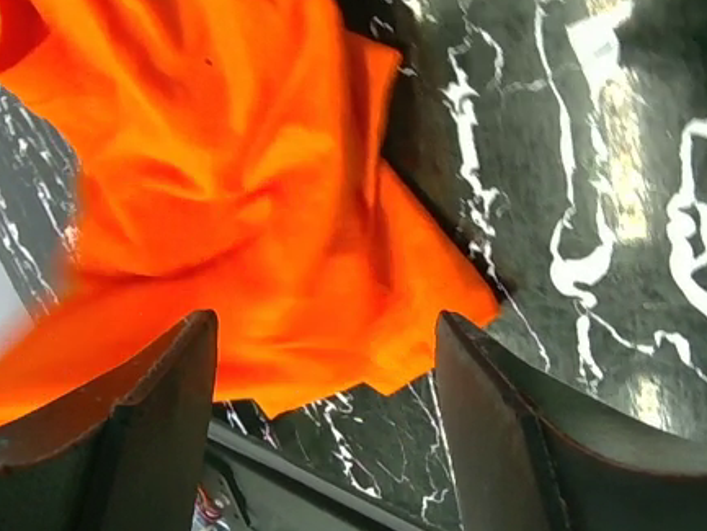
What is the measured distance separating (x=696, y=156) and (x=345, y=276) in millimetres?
127

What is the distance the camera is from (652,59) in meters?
0.168

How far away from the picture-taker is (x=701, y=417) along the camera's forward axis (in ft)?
0.703

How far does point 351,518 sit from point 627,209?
31.1 centimetres

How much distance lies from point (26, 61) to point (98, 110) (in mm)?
30

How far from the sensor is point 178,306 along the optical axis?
0.878 feet

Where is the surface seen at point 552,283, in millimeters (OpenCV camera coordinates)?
(69, 6, 226)

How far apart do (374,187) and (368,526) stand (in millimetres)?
268

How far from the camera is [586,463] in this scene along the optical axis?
2.62 inches

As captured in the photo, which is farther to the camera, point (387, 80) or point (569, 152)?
point (387, 80)

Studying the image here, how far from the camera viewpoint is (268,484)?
492 millimetres

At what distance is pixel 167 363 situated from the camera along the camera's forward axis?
0.357 ft

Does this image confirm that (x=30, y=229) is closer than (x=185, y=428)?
No

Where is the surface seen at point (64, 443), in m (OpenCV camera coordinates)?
(-0.034, 0.021, 0.074)

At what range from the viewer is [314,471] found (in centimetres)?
43.3

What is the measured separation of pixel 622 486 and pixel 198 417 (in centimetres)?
9.1

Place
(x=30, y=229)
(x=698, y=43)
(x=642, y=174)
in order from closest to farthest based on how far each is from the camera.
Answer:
1. (x=698, y=43)
2. (x=642, y=174)
3. (x=30, y=229)

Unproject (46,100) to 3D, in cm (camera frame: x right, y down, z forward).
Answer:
(-12.0, -6.4, 24.2)

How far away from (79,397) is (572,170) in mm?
159

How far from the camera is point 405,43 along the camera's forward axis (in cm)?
21.5

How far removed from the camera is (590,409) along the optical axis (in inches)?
3.61

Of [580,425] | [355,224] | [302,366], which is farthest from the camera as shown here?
[302,366]

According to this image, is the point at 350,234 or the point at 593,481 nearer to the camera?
the point at 593,481
